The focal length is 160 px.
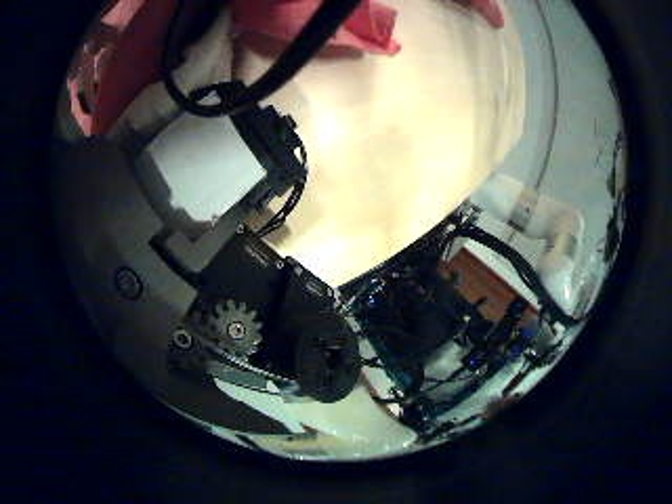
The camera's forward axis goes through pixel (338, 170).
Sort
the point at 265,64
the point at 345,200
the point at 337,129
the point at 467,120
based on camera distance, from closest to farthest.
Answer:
1. the point at 265,64
2. the point at 337,129
3. the point at 345,200
4. the point at 467,120

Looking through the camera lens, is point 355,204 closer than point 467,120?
Yes

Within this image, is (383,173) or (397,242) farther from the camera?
(397,242)

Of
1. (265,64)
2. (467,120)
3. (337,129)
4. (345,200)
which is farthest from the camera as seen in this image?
(467,120)

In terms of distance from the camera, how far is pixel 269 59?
0.06 m

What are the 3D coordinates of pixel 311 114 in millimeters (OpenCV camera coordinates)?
(-14, -29, 80)

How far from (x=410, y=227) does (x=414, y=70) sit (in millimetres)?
157

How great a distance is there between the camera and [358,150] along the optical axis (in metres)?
0.10

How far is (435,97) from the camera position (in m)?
0.11

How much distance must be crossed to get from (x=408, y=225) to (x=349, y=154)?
11.9 cm

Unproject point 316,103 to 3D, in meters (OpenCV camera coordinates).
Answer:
(-0.012, -0.034, 0.079)

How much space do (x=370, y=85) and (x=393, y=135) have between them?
0.04m

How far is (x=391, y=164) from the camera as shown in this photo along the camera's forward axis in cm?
11.5

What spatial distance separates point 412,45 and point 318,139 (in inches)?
3.67

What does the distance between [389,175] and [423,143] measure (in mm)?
41

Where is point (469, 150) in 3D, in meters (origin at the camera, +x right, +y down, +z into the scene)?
(0.165, -0.025, 0.163)

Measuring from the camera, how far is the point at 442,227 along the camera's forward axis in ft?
1.06

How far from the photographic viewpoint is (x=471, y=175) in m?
0.19

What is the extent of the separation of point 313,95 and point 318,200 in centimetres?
6.3

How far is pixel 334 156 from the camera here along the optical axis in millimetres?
94

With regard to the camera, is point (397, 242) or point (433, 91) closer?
point (433, 91)

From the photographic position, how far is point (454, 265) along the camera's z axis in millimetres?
1063

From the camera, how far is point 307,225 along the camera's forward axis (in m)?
0.11
